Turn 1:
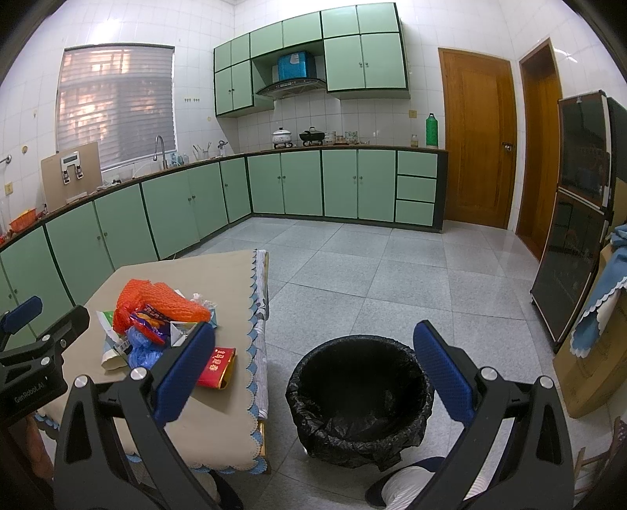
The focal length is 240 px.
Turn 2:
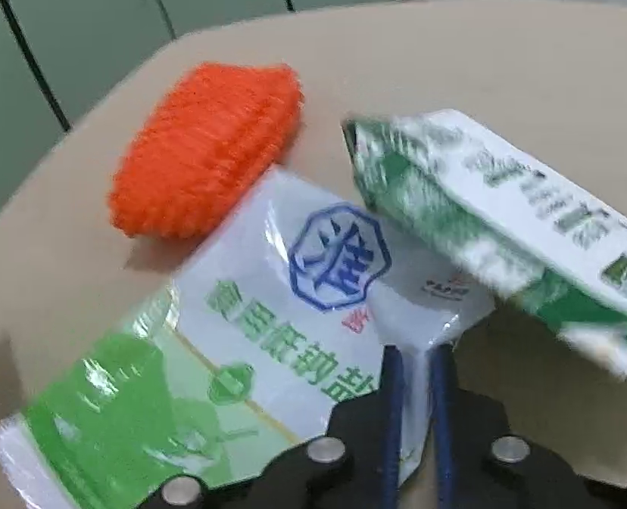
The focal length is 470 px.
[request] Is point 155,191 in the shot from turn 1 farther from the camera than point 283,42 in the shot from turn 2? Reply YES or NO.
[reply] YES.
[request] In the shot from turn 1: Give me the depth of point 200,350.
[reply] 0.09 m.
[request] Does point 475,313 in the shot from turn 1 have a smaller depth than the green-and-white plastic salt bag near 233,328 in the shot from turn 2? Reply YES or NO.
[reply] NO.
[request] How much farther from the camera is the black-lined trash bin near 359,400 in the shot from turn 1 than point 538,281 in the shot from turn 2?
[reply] 0.54 m.
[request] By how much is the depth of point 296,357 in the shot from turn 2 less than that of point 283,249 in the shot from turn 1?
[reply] 1.78 m.
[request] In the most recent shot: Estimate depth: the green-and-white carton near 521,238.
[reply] 0.11 m.
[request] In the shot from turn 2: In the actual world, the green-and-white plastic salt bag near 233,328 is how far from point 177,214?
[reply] 0.06 m.
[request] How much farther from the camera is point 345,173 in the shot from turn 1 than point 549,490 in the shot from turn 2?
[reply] 2.11 m.
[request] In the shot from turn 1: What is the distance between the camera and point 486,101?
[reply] 1.63 m.
